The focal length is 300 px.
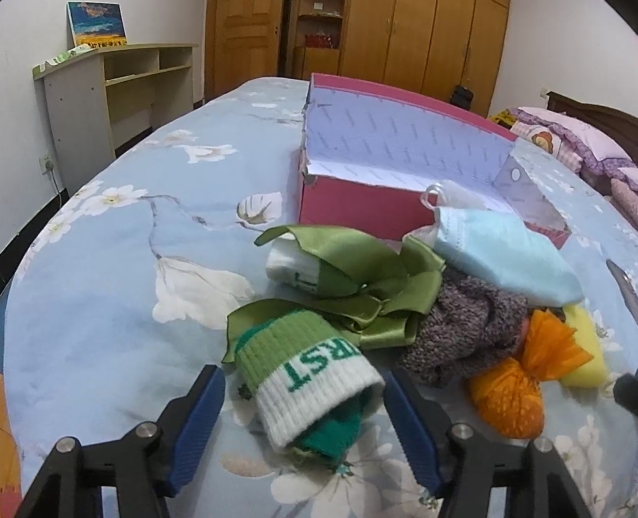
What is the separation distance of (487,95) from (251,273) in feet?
11.15

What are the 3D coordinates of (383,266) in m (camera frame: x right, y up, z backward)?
(0.033, -0.003, -0.149)

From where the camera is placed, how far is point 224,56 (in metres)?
2.62

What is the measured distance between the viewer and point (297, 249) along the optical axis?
143 millimetres

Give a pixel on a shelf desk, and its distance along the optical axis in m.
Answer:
[121, 95], 1.306 m

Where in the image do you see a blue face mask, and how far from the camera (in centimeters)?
[503, 254], 14.3 centimeters

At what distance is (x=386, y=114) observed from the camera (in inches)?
12.31

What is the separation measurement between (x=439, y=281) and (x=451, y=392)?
0.209 ft

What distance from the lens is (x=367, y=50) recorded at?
226.6cm

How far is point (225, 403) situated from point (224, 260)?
94 mm

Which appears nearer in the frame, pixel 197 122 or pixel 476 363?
pixel 476 363

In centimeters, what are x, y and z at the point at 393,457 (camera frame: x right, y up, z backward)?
(3.5, -8.7, -10.7)

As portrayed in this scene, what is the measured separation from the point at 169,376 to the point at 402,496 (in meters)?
0.12

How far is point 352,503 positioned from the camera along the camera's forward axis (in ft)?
0.28

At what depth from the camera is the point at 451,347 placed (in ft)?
0.39

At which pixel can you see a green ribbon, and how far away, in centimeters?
(363, 274), 14.6 centimeters

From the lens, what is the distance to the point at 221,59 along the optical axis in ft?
8.70

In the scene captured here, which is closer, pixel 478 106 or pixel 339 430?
pixel 339 430

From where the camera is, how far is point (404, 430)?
0.261 feet

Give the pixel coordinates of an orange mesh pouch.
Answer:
[522, 390]

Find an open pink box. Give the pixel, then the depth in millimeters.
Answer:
[353,206], 210 millimeters

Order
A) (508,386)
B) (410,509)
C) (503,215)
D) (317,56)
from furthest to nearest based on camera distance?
1. (317,56)
2. (503,215)
3. (508,386)
4. (410,509)
